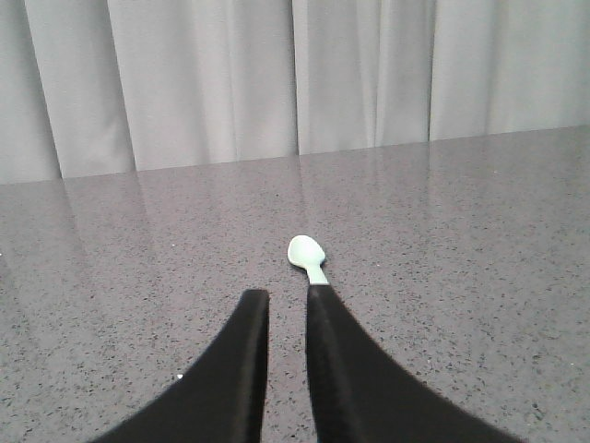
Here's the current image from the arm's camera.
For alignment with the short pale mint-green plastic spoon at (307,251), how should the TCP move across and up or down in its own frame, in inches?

Right: 1.0 in, down: 4.8 in

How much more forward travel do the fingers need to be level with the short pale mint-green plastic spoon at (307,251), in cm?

26.7 cm

